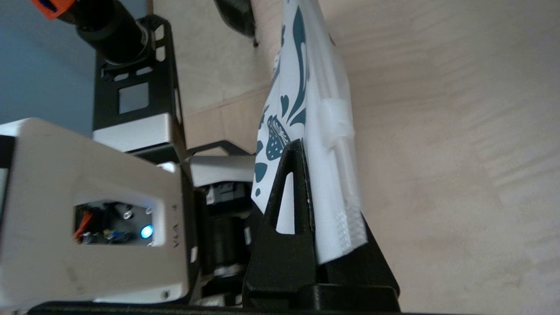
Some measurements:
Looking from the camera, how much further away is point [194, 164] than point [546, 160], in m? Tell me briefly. 0.679m more distance.
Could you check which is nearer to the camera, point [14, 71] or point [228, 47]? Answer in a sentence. That would be point [14, 71].
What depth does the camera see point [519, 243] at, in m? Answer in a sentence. Its depth is about 0.173m.
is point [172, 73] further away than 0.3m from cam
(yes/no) Yes.
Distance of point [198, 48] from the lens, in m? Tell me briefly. Close to 1.436m.
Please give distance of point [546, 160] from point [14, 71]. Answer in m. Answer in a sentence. They're about 1.149m apart.
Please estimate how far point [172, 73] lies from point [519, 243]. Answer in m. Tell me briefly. 0.525m or so.
